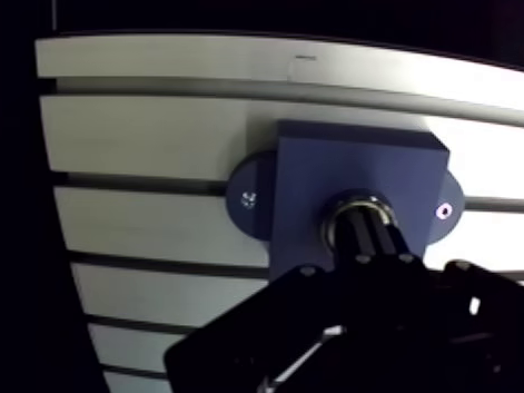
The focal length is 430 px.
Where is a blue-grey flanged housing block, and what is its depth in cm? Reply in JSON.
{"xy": [359, 161], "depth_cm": 17.7}
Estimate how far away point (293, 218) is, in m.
0.186
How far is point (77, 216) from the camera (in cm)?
21.3
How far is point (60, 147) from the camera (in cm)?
19.5
